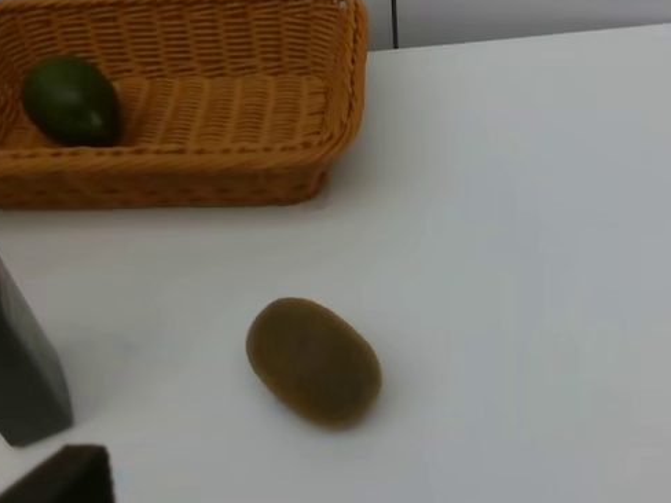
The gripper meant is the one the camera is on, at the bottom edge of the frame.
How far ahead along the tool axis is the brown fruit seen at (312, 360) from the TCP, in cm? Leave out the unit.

27.6

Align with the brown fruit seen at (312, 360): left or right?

left

